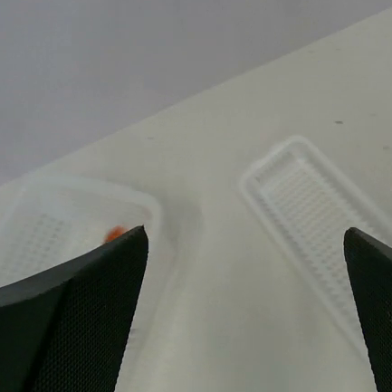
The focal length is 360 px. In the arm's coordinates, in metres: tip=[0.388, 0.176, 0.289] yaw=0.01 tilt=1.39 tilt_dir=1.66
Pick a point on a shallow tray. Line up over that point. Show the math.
Shallow tray: at (318, 218)
Going straight down, the gripper lands at: (346, 314)
Gap right in the image ≈ -0.018 m
Gap up in the image ≈ 0.110 m
Image right, in the arm's axes = (cos(yaw), sin(yaw)) = (cos(0.01), sin(0.01)) = (1.000, 0.010)
Image up, in the arm's axes = (-sin(yaw), cos(yaw)) = (-0.010, 1.000)
Move = gap right × image right + gap up × image up = -0.018 × (1.000, 0.010) + 0.110 × (-0.010, 1.000) = (-0.019, 0.110) m
New position = tip + move = (0.388, 0.176) + (-0.019, 0.110) = (0.369, 0.286) m
Length of the move = √((-0.019)² + 0.110²) = 0.112 m
Lined up to begin with (within 0.02 m)? 0.112 ≥ 0.02, so no
